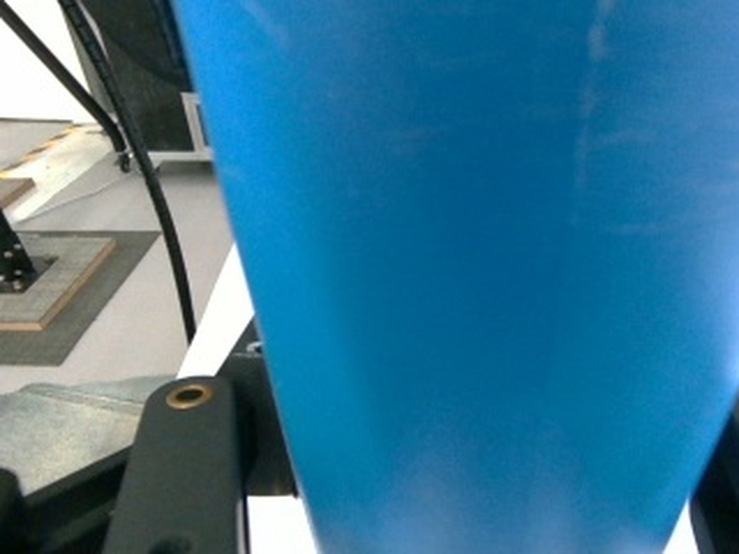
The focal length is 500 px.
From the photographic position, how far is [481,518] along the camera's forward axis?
0.06 metres

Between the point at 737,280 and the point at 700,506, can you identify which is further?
the point at 700,506

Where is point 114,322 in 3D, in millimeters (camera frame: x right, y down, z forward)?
(-650, 115, 1314)

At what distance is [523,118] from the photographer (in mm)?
36

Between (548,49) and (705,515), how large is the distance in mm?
70

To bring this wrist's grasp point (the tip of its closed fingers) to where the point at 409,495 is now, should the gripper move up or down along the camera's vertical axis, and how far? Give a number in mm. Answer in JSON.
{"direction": "down", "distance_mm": 20}

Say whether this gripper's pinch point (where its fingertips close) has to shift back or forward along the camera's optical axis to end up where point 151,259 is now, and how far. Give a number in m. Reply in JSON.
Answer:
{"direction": "forward", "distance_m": 1.429}

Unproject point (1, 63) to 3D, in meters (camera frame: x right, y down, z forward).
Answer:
(-1.702, -0.990, 2.404)

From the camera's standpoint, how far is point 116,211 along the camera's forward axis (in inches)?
70.88

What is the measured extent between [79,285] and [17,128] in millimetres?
1626

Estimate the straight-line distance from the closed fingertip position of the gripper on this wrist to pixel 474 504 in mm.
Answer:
57

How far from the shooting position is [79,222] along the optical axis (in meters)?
1.74

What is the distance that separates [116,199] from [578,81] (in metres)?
2.07

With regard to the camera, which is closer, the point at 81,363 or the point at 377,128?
the point at 377,128

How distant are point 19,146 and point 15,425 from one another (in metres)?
2.48

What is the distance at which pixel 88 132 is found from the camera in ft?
8.00

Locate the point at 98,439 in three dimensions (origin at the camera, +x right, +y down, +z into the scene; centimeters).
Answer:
(-18.2, 11.0, 34.7)

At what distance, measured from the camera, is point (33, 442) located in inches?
13.41

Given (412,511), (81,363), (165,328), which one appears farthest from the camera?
(165,328)

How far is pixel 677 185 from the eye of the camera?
39mm

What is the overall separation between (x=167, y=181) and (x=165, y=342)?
0.94 metres

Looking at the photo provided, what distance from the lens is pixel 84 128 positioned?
2493mm

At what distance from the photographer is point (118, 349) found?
123.4cm

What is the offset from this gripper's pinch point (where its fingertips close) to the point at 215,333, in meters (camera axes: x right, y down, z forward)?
(-0.100, 0.025, 0.172)

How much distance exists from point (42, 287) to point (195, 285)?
0.40m

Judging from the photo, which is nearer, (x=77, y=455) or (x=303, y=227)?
(x=303, y=227)

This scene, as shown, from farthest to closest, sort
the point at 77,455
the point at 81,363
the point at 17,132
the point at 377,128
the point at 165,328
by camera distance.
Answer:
the point at 17,132
the point at 165,328
the point at 81,363
the point at 77,455
the point at 377,128
